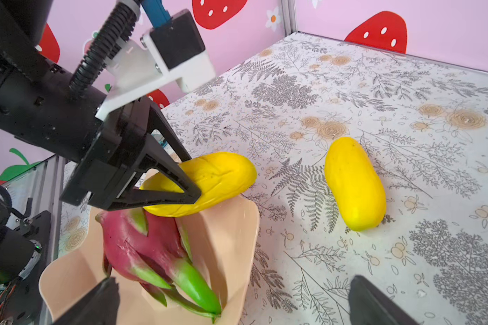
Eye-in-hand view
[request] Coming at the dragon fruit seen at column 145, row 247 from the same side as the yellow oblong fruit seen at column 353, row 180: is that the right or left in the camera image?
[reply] right
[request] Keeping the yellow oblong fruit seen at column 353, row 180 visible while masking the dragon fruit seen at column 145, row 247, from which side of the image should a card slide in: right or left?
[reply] left
